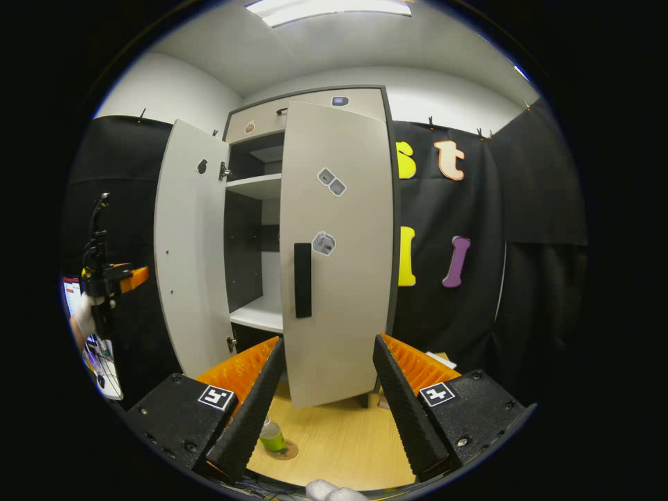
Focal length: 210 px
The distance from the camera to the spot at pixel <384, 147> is 0.454 metres.
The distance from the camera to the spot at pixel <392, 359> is 0.104 metres.
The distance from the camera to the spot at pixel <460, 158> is 0.884 metres.
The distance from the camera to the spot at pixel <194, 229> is 0.459 metres.
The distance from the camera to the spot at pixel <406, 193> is 0.943 metres.
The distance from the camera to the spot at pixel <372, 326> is 0.477 metres.
